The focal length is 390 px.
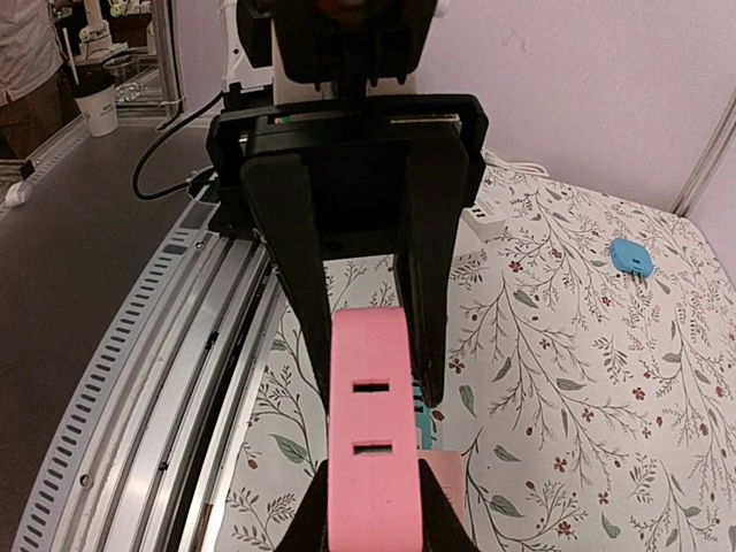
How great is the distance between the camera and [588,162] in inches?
24.63

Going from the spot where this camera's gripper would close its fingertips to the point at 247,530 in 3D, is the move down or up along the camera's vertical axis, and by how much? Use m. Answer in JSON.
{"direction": "down", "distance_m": 0.133}

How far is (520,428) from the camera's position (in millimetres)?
307

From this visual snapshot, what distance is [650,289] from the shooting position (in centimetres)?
44.5

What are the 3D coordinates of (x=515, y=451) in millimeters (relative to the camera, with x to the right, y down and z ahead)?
(123, 150, 292)

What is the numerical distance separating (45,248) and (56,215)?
7.2cm

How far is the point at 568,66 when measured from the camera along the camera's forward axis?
0.51 metres

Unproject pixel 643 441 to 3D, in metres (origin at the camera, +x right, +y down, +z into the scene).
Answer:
(0.270, 0.165, 0.297)

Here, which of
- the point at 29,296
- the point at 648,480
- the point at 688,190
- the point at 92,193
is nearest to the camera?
the point at 648,480

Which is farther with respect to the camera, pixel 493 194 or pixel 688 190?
pixel 688 190

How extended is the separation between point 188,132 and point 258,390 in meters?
0.49

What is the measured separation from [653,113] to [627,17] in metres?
0.18

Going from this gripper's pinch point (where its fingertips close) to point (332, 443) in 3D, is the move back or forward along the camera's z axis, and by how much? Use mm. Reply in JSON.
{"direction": "back", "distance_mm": 27}

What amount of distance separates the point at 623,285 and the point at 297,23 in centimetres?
51.6

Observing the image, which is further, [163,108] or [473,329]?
[163,108]

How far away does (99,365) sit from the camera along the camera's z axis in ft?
0.99

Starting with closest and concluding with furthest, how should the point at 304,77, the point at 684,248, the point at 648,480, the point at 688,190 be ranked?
the point at 304,77, the point at 648,480, the point at 684,248, the point at 688,190

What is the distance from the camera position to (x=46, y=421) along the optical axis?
0.829 ft

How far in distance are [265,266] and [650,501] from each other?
458 mm

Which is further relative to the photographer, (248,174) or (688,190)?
(688,190)

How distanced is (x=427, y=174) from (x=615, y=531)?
1.112 feet

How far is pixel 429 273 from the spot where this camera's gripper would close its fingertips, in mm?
58

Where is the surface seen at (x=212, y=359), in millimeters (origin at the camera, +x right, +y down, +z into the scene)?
(-141, 77, 327)

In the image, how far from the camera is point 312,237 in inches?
4.29

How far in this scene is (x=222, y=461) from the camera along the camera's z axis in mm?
267

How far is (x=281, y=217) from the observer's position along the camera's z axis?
0.358 feet

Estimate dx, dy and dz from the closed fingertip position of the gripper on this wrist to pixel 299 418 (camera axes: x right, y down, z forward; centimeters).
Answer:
(-5.8, 6.4, 20.7)
